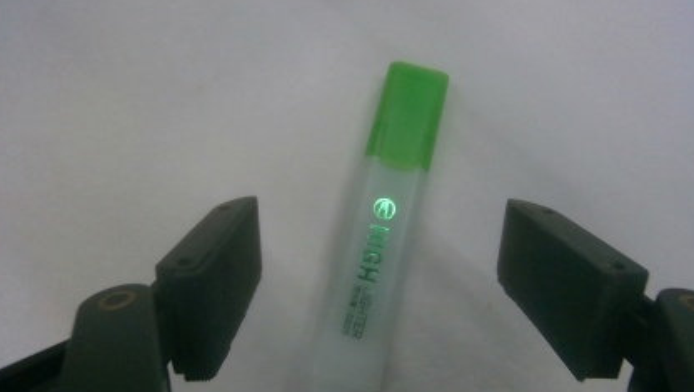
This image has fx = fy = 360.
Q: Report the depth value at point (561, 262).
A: about 7.4 centimeters
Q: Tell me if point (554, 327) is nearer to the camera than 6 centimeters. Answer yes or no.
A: no
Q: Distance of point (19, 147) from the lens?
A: about 14.5 centimeters
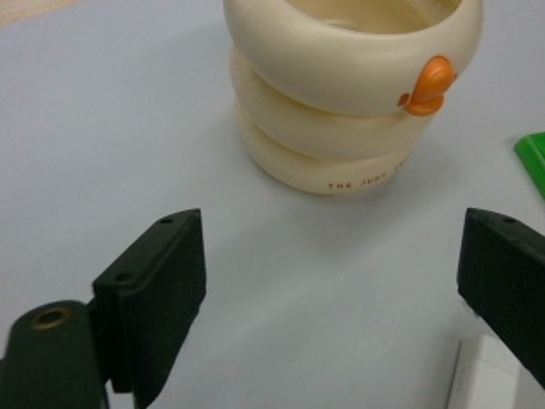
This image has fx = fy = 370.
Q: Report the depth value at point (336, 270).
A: about 18.4 centimeters
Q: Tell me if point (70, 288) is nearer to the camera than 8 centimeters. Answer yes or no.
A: no
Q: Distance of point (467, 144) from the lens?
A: about 22.2 centimeters
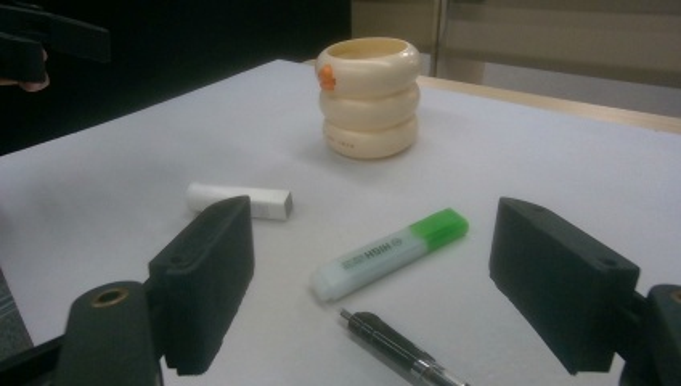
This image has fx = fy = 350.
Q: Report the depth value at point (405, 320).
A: about 20.8 centimeters
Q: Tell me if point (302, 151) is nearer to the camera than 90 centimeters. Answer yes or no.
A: yes
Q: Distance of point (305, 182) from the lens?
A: about 33.6 centimeters
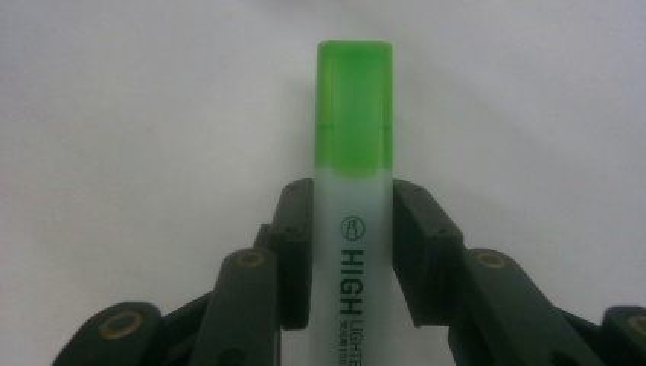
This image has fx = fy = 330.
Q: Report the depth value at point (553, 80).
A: about 13.2 centimeters
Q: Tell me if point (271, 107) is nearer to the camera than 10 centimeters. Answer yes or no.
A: no
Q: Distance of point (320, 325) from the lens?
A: about 8.1 centimeters
